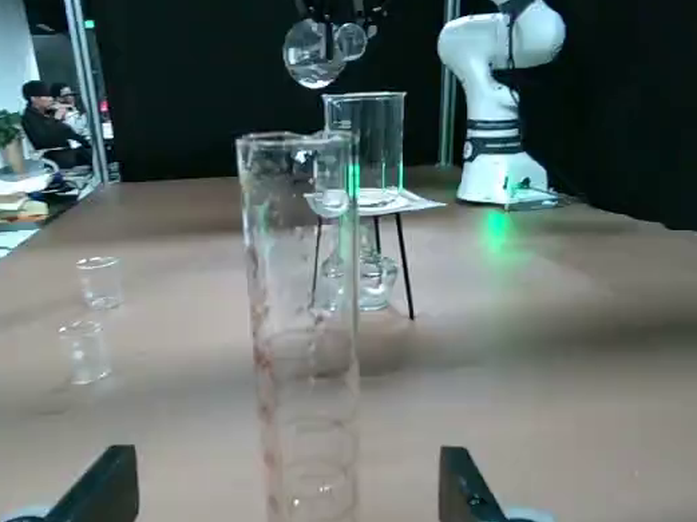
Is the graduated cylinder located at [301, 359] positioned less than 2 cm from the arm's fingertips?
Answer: No
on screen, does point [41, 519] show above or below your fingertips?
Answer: Below
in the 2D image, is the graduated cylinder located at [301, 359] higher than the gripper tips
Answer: Yes
